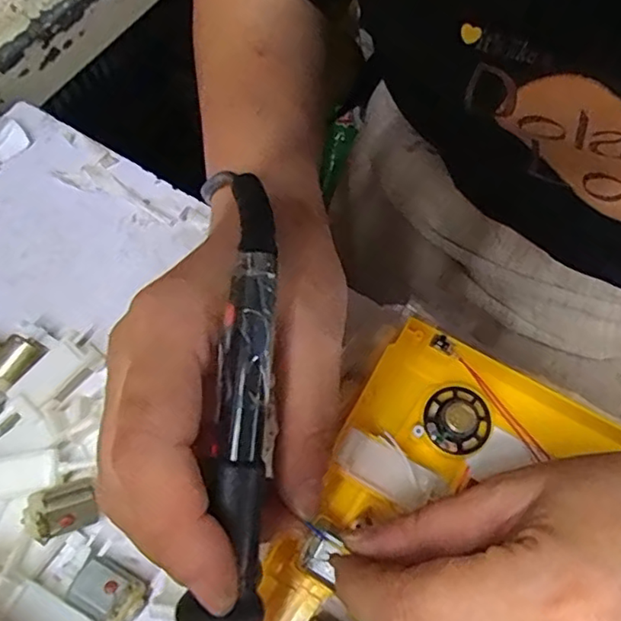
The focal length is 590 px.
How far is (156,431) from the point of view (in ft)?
0.51

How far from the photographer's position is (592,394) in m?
0.36

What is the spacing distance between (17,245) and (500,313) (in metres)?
0.29

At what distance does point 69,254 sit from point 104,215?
29 millimetres

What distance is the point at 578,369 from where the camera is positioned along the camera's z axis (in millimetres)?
375

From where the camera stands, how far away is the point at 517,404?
9.93 inches

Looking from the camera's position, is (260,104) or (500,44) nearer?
(500,44)

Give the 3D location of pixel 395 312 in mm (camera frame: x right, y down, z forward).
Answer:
(40, 0, 272)

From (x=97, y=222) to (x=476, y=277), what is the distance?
0.766 feet

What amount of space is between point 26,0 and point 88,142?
0.385ft

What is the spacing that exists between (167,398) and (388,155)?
294 millimetres

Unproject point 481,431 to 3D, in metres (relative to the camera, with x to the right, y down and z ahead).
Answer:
(0.073, 0.051, 0.247)

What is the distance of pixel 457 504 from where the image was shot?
190 mm

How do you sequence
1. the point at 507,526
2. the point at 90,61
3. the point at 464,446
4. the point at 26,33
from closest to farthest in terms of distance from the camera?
the point at 507,526 < the point at 464,446 < the point at 26,33 < the point at 90,61

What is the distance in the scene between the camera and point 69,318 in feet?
1.02

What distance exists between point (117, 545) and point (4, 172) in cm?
21.6

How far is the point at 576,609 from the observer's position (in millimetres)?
139

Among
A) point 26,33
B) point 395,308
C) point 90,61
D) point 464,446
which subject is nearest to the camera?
point 464,446

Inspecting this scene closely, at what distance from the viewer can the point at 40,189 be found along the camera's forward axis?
0.34 meters

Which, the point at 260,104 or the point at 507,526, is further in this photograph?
the point at 260,104

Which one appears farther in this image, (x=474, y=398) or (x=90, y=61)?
(x=90, y=61)

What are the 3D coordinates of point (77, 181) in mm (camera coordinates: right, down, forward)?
(-132, -74, 342)

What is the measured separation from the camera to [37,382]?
28.1 centimetres
